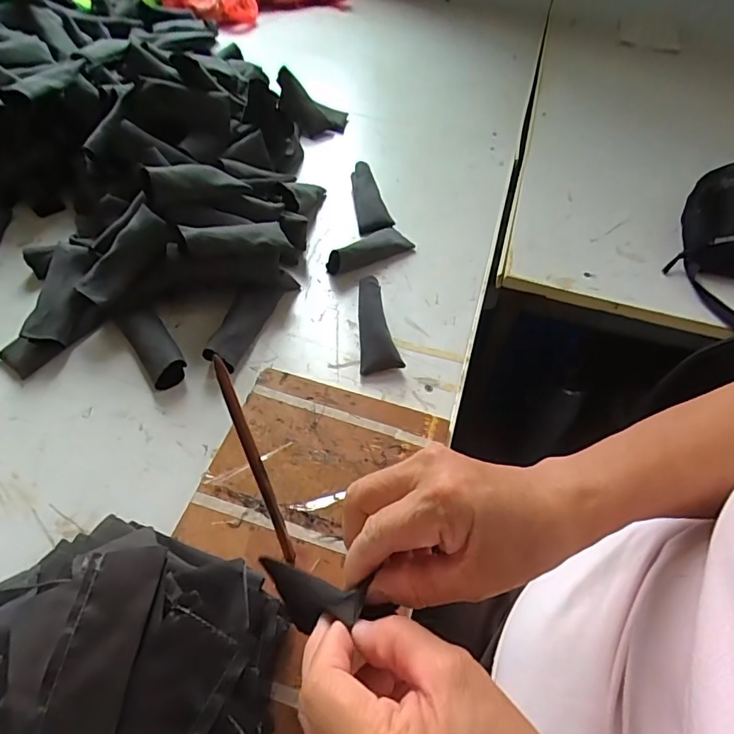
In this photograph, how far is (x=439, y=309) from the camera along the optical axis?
539 mm

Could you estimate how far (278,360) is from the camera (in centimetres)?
48.8

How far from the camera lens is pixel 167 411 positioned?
0.451 m

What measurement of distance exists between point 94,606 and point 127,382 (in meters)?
0.212

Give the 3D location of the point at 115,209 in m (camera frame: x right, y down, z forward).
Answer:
(-0.265, -0.166, 0.529)

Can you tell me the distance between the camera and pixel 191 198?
0.487 metres

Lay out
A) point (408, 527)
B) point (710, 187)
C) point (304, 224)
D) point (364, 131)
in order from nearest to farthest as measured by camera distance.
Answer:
point (408, 527) → point (304, 224) → point (710, 187) → point (364, 131)

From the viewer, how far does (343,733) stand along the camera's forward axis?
16.8 centimetres

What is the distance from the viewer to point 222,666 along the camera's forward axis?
286 millimetres

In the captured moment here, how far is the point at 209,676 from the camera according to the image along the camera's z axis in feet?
0.923

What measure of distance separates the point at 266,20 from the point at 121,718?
1078mm

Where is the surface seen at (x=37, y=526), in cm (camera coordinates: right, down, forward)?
(-25.1, 12.1, 38.2)

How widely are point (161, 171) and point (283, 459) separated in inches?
11.30

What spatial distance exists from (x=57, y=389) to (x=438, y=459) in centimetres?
38.7

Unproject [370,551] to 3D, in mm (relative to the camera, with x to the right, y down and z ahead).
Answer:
(1, 83, 226)

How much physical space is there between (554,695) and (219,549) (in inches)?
9.34

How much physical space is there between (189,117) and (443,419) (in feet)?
1.402

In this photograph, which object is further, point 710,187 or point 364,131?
point 364,131

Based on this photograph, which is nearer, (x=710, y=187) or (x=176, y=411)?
(x=176, y=411)

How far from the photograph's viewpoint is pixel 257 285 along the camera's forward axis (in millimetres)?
496

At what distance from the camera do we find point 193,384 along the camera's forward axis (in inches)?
18.46

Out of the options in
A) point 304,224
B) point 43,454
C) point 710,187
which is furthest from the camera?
point 710,187

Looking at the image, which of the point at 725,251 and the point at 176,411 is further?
the point at 725,251
